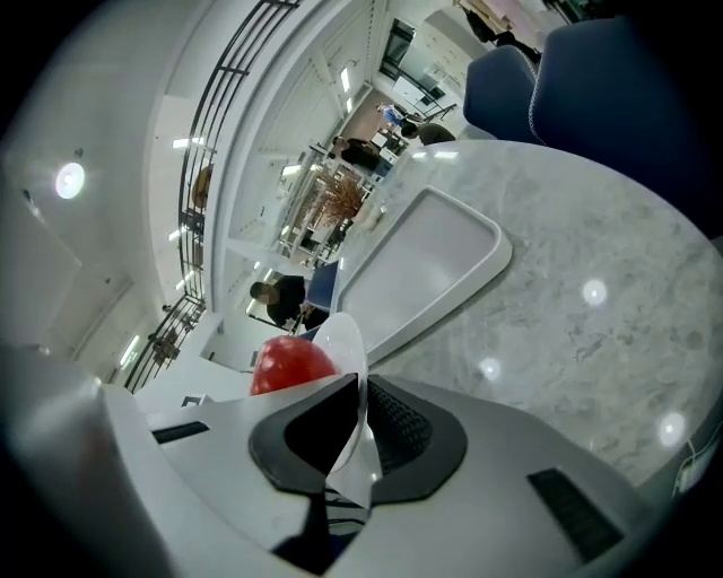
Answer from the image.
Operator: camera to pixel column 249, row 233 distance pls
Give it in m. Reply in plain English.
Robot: In camera coordinates, pixel column 249, row 233 has a depth of 3.294m.
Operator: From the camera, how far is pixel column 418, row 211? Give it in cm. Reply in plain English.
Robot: From the viewpoint of this photo, pixel column 418, row 211 is 32.3cm away.
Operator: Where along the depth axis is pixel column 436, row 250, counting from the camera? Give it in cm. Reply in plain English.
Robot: From the lens, pixel column 436, row 250 is about 24.1cm away.
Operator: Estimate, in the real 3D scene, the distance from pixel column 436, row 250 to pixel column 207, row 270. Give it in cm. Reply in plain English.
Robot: A straight line from pixel column 436, row 250 to pixel column 207, row 270 would be 407.6cm long.
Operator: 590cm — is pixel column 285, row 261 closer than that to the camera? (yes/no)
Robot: yes
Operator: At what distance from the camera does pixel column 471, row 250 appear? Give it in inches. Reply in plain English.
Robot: The range from the camera to pixel column 471, row 250 is 7.2in.
